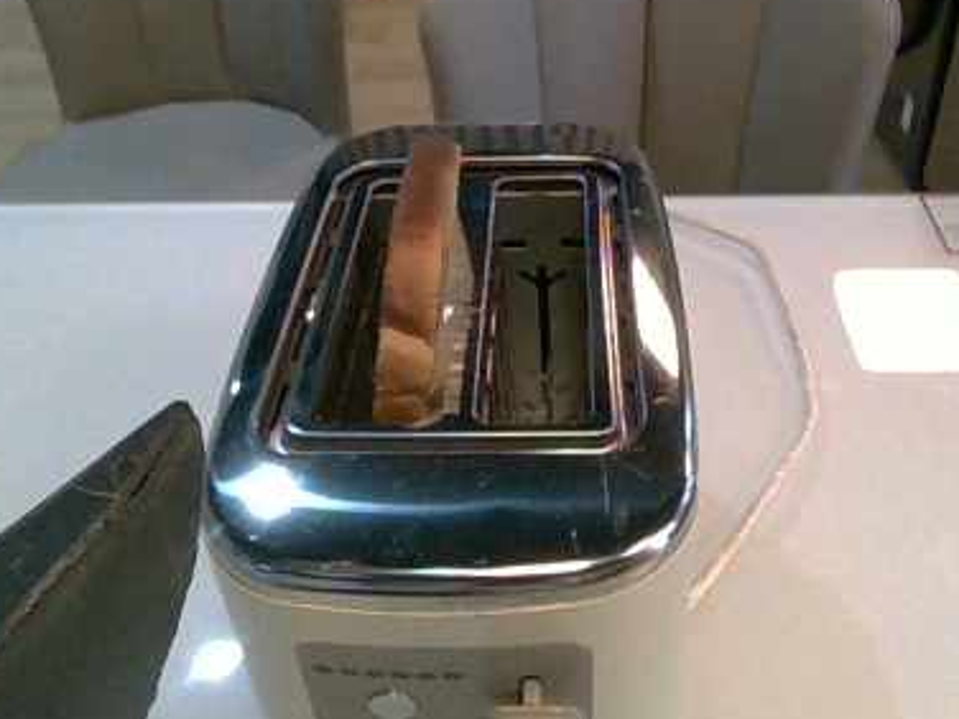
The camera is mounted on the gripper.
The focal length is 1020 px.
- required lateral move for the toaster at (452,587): left
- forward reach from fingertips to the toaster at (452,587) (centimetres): 10.9
